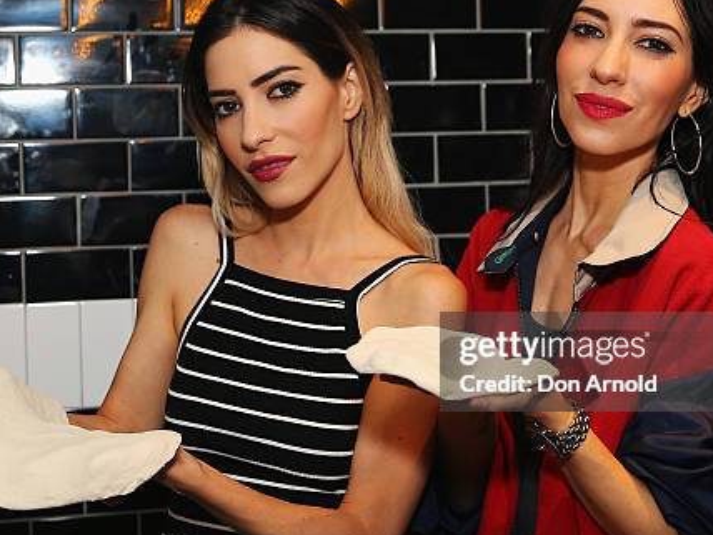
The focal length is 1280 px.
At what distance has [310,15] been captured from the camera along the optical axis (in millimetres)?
1545

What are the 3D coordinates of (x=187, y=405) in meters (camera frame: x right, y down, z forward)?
(-0.20, 0.17, 1.54)

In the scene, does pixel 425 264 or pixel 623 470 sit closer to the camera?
pixel 623 470

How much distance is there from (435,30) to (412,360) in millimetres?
1447

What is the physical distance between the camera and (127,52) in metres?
2.37

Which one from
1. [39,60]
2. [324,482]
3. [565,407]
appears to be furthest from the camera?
[39,60]

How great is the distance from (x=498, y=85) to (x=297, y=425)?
1.20m

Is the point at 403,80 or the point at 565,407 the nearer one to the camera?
the point at 565,407

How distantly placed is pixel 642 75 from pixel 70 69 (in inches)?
51.1

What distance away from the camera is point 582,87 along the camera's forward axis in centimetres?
141

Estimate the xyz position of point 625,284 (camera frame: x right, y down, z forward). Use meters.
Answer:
(0.28, 0.02, 1.35)

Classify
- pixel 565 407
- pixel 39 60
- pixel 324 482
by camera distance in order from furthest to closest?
pixel 39 60, pixel 324 482, pixel 565 407

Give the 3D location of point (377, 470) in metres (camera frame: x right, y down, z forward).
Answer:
(0.02, 0.23, 1.46)

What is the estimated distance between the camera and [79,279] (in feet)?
7.79

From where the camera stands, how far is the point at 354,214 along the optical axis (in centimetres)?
162

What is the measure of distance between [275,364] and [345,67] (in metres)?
0.38

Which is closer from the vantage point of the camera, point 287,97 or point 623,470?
point 623,470

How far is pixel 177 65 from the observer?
2.39 meters

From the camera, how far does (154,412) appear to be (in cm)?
167

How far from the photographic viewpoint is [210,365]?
155 cm

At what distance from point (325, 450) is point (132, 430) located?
11.3 inches

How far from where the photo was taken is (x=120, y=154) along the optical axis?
2.38 meters

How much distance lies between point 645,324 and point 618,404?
0.09m
